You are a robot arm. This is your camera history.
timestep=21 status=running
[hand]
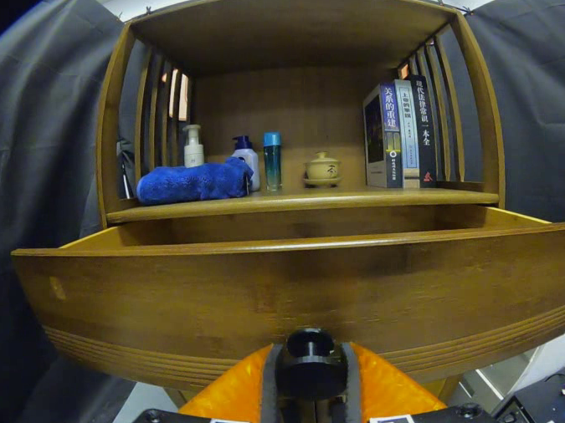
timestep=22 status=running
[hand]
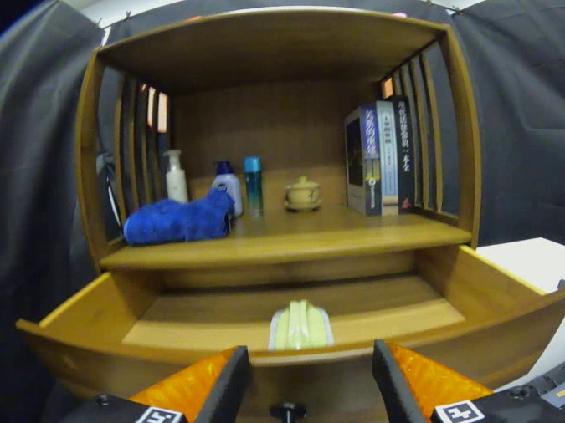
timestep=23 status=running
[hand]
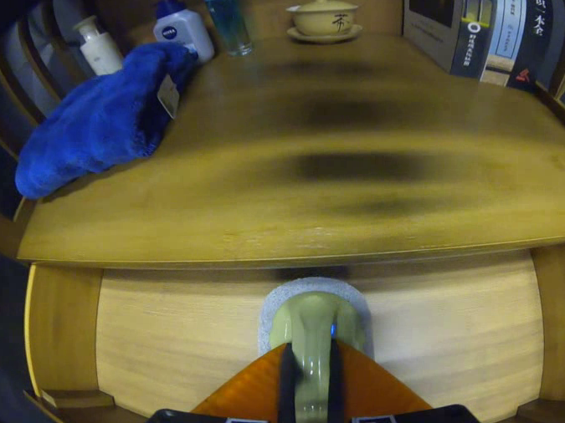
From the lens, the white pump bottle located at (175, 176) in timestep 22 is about 60.0 cm away.
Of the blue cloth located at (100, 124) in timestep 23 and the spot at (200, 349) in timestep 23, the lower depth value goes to the blue cloth located at (100, 124) in timestep 23.
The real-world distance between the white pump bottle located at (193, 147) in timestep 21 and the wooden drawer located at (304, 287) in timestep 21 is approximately 54.9 cm.
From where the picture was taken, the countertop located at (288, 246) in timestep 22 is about 36.0 cm away.
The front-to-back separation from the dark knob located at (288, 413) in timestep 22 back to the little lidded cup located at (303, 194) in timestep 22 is 46.1 cm.
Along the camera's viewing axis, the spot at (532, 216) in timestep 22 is 89.6 cm out.
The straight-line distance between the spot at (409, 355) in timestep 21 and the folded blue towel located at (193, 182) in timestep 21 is 37.0 cm.
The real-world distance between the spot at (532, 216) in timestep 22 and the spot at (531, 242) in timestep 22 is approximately 45.7 cm.
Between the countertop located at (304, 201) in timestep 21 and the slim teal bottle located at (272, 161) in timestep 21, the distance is 31.5 cm.
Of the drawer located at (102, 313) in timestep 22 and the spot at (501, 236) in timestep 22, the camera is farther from the spot at (501, 236) in timestep 22.
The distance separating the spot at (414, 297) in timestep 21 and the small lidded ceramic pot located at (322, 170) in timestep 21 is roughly 47.4 cm.
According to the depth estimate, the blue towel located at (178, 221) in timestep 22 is 40.4 cm from the camera.
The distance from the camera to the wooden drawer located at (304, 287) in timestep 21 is 14.7 cm.
